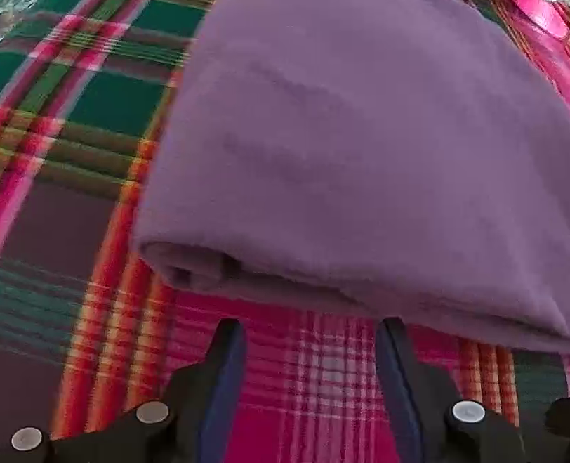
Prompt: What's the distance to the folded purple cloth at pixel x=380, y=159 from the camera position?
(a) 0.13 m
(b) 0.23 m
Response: a

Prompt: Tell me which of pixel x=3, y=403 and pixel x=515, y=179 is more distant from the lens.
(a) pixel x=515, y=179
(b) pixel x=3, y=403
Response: a

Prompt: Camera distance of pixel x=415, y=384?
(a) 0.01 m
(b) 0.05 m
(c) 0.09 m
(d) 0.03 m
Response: c

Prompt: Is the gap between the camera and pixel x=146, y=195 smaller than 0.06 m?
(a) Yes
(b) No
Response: b

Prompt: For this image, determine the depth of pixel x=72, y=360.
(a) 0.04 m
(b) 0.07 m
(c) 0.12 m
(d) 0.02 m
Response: c

